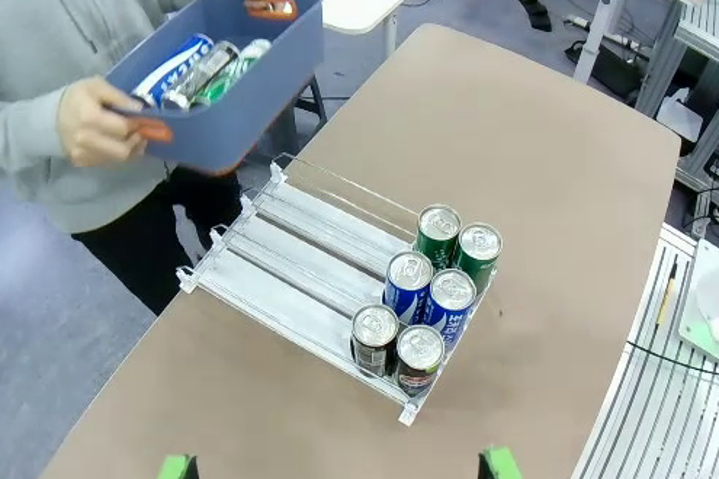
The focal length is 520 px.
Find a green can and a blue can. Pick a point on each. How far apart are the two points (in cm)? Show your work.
Green can: at (440, 222), depth ≈ 60.8 cm
Blue can: at (452, 293), depth ≈ 56.6 cm
Offset in the image plane ≈ 8.5 cm
Depth offset = 60.8 - 56.6 = 4.2 cm
Straight-line distance = sqrt(offset in the image plane^2 + depth offset^2) = sqrt(8.5^2 + 4.2^2) = 9.5 cm
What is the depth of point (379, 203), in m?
0.793
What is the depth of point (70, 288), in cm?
178.5
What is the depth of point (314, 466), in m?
0.625
